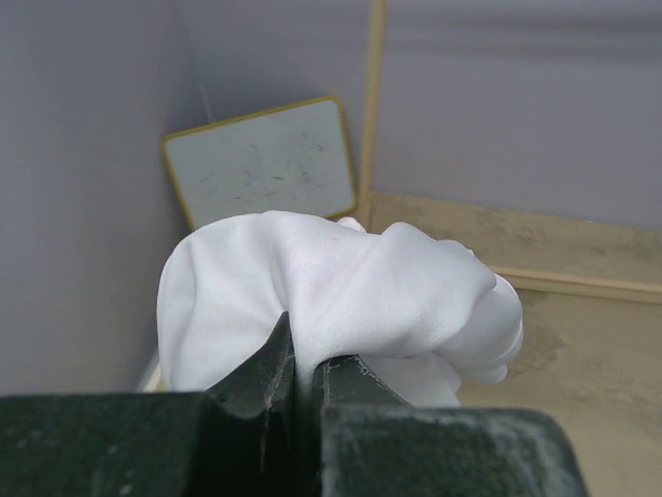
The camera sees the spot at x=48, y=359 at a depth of 46.2 centimetres.
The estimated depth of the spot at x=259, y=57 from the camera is 65.5 centimetres.
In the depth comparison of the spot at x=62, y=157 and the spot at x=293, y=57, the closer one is the spot at x=62, y=157.
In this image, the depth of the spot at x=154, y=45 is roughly 56.7 centimetres.
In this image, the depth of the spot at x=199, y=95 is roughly 71.3 centimetres.
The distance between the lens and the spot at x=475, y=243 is 75.2 centimetres.
